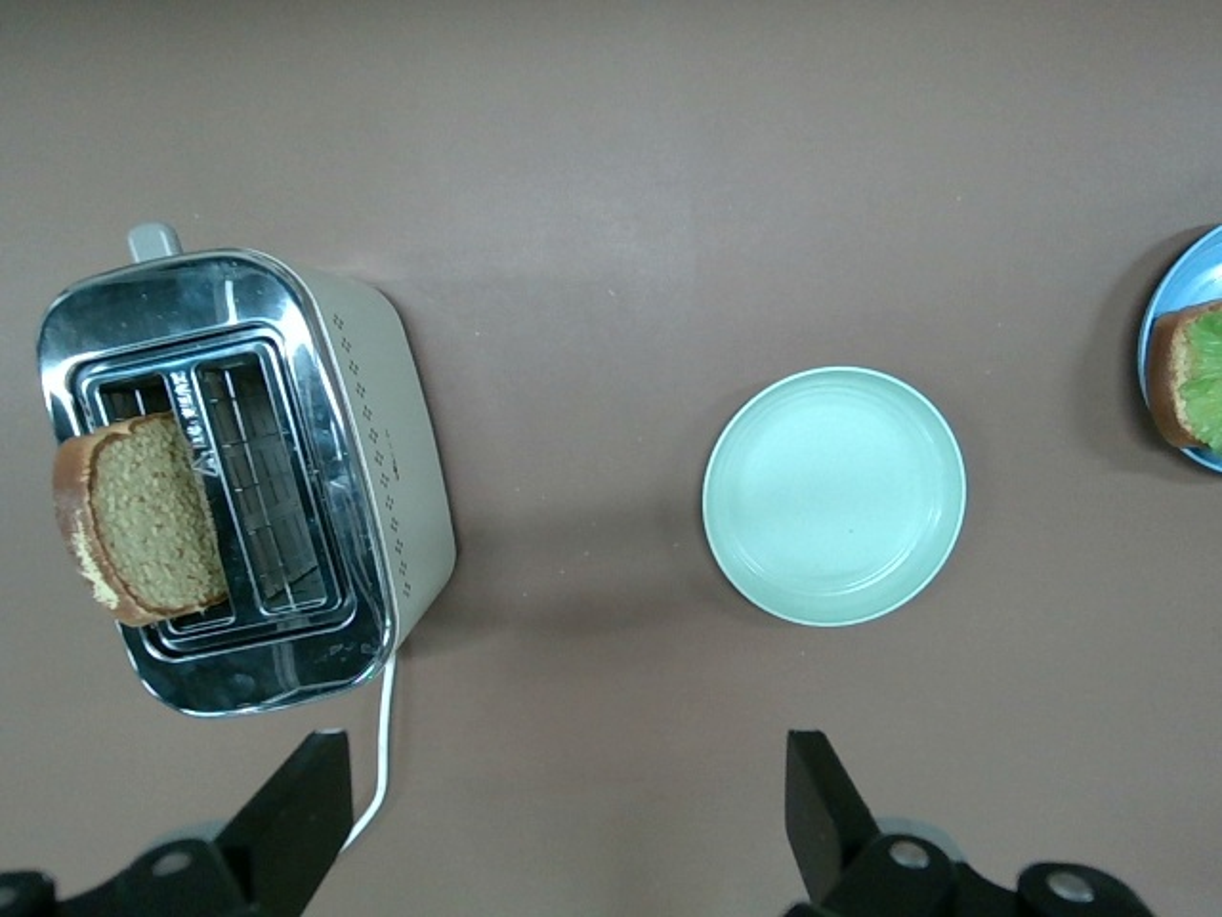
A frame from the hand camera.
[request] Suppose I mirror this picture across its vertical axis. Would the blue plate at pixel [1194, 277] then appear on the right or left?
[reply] left
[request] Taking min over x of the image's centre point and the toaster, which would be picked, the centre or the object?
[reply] the object
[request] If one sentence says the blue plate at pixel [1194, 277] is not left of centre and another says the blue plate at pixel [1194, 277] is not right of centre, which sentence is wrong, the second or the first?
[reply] the second
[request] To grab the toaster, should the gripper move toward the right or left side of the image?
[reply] left
